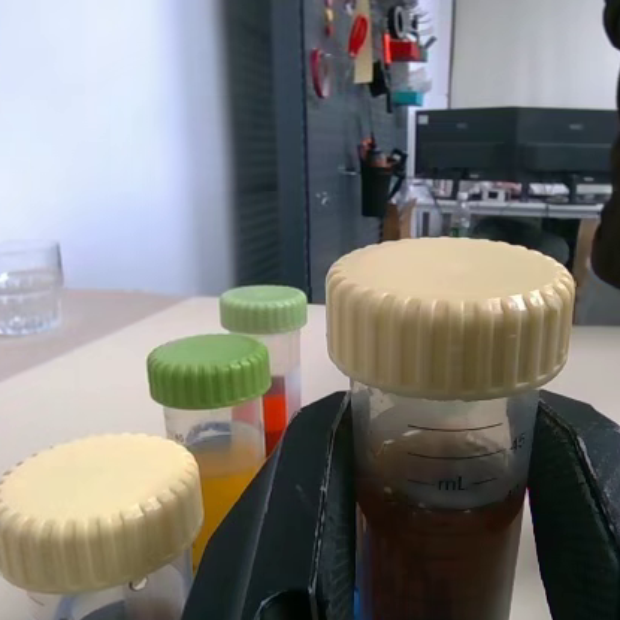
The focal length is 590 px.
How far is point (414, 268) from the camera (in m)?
0.077
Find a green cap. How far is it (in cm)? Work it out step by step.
Position in the image: (220, 369)
Endpoints: (148, 372), (269, 372)
Size in the image = 269 − 148 = 121 px
Physical size ≈ 3.4 cm
Depth = focal length × physical size / size in the image = 590 × 3.4 / 121 = 16.6 cm
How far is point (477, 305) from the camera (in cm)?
6.6
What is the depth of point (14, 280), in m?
0.559
